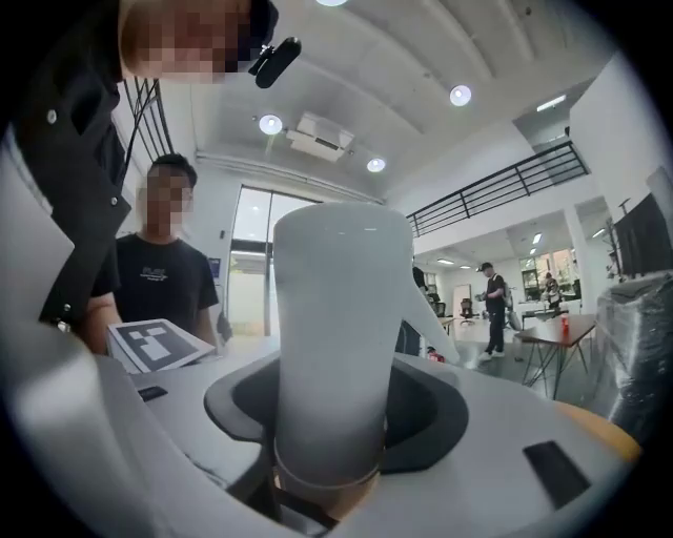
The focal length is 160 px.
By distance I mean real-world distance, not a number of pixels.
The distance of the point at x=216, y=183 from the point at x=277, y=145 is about 2.7 metres.
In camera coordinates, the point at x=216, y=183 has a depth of 4.5 metres.
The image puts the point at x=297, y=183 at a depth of 6.0 metres.
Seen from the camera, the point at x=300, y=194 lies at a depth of 6.4 metres.
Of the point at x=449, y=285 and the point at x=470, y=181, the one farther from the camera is the point at x=449, y=285.
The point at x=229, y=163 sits 4.4 metres from the camera.
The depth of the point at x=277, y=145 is 5.1 metres.
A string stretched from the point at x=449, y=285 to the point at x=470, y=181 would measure 7.1 metres.
